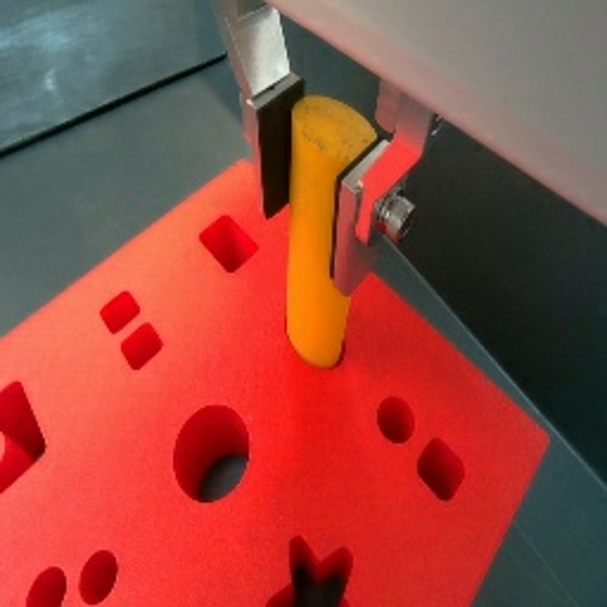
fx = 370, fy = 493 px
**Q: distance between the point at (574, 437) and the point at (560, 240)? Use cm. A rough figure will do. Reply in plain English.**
They're about 9 centimeters apart.

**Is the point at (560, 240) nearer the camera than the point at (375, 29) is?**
no

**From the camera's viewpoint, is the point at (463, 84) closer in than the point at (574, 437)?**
yes

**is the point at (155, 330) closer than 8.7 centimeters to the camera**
no

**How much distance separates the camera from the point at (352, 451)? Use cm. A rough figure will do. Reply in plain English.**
Close to 17 centimeters.

